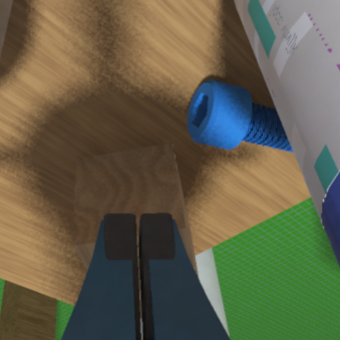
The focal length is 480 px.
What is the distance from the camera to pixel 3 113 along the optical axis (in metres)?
0.190

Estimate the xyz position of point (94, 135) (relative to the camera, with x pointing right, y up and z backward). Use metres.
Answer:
(-0.033, 0.015, -0.205)

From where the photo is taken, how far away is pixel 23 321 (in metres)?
1.680

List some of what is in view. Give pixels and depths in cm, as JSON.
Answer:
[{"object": "bolt", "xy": [233, 119], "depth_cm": 17.6}, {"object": "block", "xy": [128, 192], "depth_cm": 19.9}]

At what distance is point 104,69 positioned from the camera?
0.179 meters

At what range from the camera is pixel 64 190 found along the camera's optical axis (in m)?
0.232

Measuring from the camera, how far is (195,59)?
181 millimetres

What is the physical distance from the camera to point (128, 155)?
21.3 centimetres

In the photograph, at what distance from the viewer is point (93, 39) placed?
16.8cm

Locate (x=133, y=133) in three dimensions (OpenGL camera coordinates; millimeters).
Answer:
(-16, 16, -207)

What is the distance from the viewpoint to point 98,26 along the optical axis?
16.5 cm
